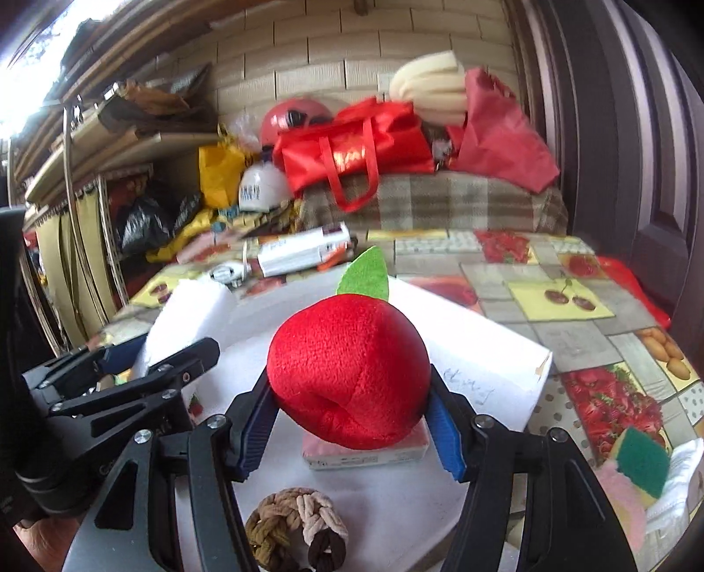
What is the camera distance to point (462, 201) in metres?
0.592

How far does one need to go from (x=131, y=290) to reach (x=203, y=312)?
1.009m

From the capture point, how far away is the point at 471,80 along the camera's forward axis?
1.473ft

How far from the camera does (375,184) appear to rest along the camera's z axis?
0.564 meters

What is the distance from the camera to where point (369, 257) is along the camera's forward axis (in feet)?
0.445

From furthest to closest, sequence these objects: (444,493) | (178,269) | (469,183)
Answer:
(469,183) > (178,269) > (444,493)

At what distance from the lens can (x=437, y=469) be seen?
0.443 feet

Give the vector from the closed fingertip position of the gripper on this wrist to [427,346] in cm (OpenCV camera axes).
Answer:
(7.0, 0.7, 10.9)

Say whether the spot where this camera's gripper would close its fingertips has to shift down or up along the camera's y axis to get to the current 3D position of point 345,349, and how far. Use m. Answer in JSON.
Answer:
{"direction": "up", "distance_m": 0.020}

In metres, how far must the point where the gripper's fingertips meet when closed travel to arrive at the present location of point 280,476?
0.084

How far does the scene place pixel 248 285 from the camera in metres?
0.392

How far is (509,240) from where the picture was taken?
1.458 ft

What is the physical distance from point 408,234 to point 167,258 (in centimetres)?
89.6

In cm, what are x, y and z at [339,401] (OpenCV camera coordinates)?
(-0.3, 3.5, 8.8)

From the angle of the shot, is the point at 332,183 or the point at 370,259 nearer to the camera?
the point at 370,259

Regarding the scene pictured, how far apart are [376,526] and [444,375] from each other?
13.1 centimetres

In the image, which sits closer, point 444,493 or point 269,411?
point 269,411

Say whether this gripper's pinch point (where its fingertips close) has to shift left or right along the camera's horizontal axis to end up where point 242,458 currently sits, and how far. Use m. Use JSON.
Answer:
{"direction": "left", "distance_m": 0.032}

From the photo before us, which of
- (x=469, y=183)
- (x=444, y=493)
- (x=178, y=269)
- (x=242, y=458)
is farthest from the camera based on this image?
(x=469, y=183)

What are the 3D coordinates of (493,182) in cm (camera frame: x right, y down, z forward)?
(34.6, -27.9, 54.5)

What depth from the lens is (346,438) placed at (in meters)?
0.094

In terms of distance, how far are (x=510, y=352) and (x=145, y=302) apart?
0.488 metres

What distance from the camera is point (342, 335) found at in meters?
0.091

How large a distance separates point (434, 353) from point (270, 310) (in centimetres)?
16.8

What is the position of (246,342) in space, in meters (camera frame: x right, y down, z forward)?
(-0.104, 0.045, 0.260)

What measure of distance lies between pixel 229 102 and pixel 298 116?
0.464 metres

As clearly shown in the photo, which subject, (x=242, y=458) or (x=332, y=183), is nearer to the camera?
(x=242, y=458)
